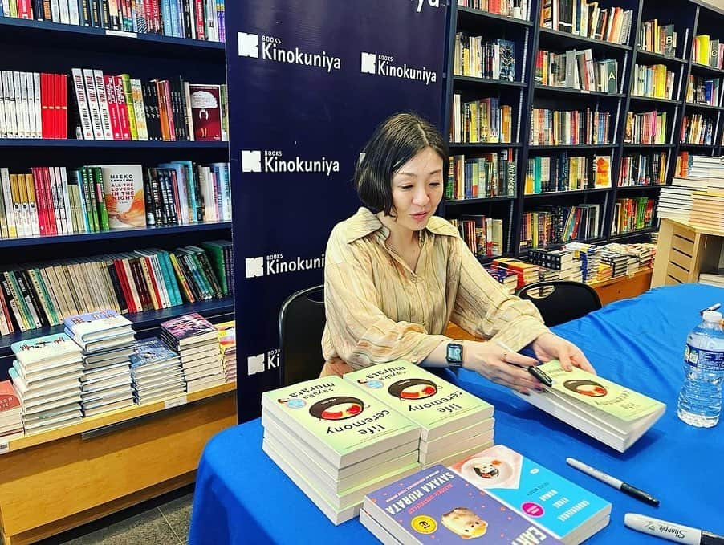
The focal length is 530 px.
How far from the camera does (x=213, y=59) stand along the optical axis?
2453mm

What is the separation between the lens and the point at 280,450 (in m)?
0.91

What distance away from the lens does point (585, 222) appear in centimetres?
421

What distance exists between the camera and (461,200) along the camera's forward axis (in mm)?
3242

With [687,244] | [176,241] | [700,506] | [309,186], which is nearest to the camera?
[700,506]

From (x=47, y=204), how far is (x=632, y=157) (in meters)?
4.27

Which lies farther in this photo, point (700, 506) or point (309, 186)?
point (309, 186)

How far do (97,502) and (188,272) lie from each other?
3.24 feet

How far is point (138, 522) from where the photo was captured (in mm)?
2002

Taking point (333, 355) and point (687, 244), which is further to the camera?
point (687, 244)

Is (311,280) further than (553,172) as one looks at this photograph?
No

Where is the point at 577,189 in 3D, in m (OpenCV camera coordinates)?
(1.60, -0.61, 3.95)

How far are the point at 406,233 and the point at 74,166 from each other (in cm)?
159

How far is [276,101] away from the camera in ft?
6.47

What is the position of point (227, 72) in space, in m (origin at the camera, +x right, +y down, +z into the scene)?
(-0.46, -0.69, 1.83)

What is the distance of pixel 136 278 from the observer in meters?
2.28

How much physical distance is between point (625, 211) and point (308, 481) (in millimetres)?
4489

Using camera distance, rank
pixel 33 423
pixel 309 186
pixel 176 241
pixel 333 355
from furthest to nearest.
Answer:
pixel 176 241 > pixel 309 186 > pixel 33 423 > pixel 333 355

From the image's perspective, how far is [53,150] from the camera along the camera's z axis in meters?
2.22

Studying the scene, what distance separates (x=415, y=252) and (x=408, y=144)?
1.08ft

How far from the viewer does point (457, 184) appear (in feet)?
10.6

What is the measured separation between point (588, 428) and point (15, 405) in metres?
1.71

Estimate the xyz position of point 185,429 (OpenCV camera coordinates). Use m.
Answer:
(-0.70, 0.62, 2.10)
